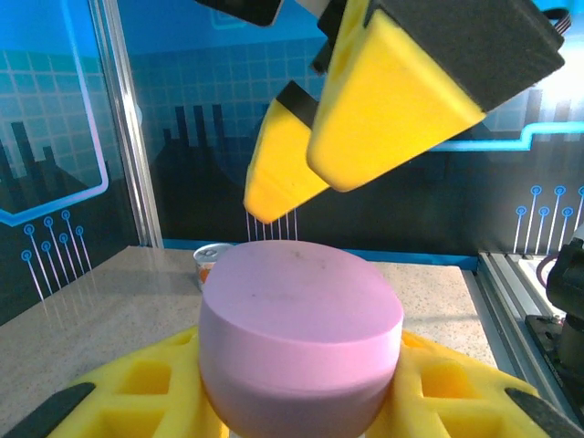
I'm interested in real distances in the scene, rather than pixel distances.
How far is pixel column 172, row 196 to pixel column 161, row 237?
Somewhere around 11.0 cm.
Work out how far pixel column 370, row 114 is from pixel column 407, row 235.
roughly 66.7 cm
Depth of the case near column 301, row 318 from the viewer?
Maybe 5.8 cm.
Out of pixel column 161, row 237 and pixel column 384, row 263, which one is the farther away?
The more distant is pixel column 161, row 237.
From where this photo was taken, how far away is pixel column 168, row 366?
Its depth is about 6.9 cm.
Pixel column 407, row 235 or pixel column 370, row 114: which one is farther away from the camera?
Pixel column 407, row 235 is the more distant one.
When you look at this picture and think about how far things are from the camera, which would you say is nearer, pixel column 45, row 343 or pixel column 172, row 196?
Pixel column 45, row 343, I think.
